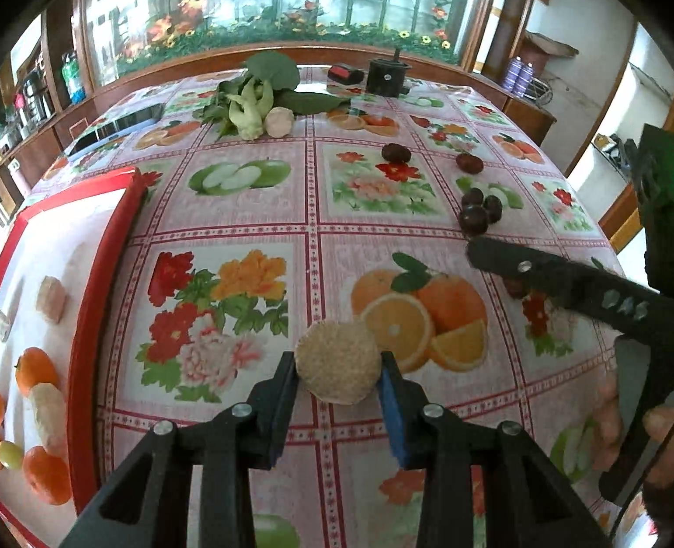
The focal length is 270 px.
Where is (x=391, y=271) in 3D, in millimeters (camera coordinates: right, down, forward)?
(33, -2, 163)

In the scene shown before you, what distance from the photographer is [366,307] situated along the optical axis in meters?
0.148

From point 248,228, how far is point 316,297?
0.068m

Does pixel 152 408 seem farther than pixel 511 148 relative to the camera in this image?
No

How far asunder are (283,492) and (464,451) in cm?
8.6

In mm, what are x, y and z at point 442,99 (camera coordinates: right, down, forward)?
(186, -314, 380)

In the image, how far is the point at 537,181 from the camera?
0.262 m

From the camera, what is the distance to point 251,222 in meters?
0.173

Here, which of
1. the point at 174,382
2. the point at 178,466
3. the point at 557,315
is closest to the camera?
the point at 178,466

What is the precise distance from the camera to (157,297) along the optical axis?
0.135 metres

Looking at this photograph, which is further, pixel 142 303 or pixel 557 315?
pixel 557 315

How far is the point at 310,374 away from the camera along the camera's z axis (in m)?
0.095

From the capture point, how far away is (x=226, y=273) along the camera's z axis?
5.91 inches

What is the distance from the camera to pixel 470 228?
187 mm

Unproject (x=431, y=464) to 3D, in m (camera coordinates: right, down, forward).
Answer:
(0.025, 0.050, 0.055)

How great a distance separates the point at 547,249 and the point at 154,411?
32.5 centimetres

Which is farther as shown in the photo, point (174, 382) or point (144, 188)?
point (144, 188)

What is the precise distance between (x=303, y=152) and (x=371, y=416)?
0.708 ft

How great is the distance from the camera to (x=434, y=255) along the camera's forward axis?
0.175 m

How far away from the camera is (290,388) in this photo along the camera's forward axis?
0.092 metres

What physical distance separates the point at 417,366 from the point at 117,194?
268 millimetres

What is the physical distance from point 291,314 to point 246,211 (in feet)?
0.283

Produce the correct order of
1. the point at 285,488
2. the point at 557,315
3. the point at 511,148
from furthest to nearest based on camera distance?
1. the point at 511,148
2. the point at 557,315
3. the point at 285,488
